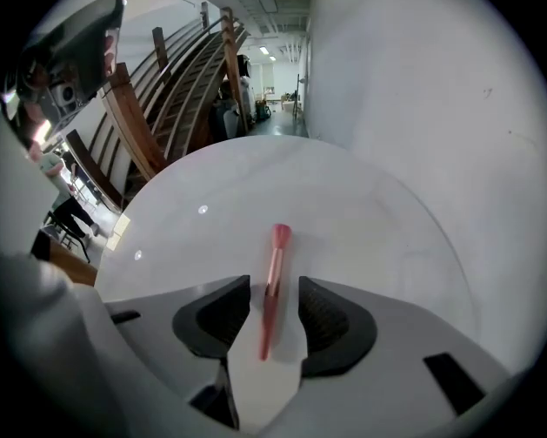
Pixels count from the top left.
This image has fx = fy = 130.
[request] Please give distance of the surface at (356,124) from the surface at (202,126).
[reply] 1.69 metres.
[request] Please give distance of the surface at (299,130) from the surface at (196,123).
[reply] 1.97 metres.
[request] Please give distance of the surface at (320,97) from the surface at (283,117).
[reply] 2.51 metres.
[request] Could you estimate how far the surface at (320,97) is from the camera?
[reply] 0.99 metres.
